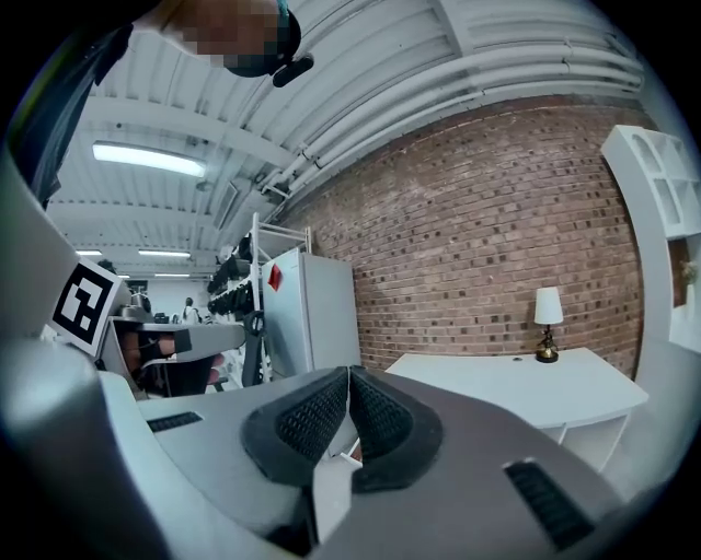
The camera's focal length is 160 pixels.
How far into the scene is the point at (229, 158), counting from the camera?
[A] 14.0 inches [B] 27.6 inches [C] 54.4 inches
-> C
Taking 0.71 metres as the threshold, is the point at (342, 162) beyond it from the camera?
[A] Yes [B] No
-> A
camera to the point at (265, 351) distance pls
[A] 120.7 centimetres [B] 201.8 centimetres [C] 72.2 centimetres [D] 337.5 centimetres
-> A
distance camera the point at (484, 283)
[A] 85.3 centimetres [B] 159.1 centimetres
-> A
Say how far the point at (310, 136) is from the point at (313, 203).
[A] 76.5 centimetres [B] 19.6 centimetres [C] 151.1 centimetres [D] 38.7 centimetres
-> A
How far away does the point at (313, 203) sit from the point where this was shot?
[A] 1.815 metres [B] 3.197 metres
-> A
